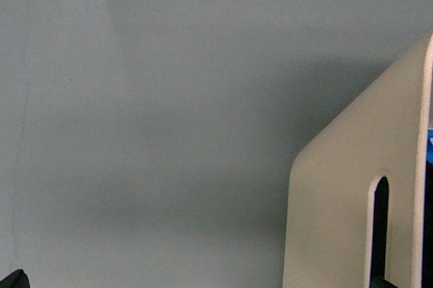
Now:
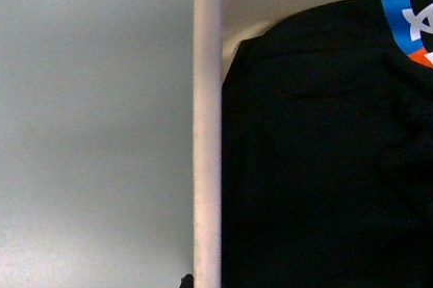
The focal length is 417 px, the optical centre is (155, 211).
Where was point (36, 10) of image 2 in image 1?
[169, 69]
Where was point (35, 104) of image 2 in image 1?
[162, 141]
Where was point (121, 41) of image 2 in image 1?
[236, 98]
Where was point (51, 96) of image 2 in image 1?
[176, 136]
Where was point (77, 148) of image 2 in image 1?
[195, 180]
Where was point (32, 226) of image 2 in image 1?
[151, 243]
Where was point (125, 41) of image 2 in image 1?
[240, 98]
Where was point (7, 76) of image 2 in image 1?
[141, 117]
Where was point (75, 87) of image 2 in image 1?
[197, 131]
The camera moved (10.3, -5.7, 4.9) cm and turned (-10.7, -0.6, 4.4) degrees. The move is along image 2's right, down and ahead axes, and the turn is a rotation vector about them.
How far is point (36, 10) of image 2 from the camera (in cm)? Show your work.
Same point in image 1: (169, 69)
Lens distortion: small
Without the rotation = (169, 69) rotated by (10.7, 0.6, -4.4) degrees = (160, -26)
Shift in x = 160 − 36 = 124 px
Pixels from centre = 160 − 155 = 5 px
Depth = (focal length × move right − pixels from centre × move ahead) / shift = (417 × 10.3 − 5 × 4.9) / 124 = (4295.1 − 24.5) / 124 = 4270.6 / 124 = 34.4 cm
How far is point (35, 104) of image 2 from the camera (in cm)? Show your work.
Same point in image 1: (162, 141)
Lens distortion: small
Without the rotation = (162, 141) rotated by (10.7, 0.6, -4.4) degrees = (158, 57)
Shift in x = 158 − 35 = 123 px
Pixels from centre = 158 − 155 = 3 px
Depth = (focal length × move right − pixels from centre × move ahead) / shift = (417 × 10.3 − 3 × 4.9) / 123 = (4295.1 − 14.7) / 123 = 4280.4 / 123 = 34.8 cm
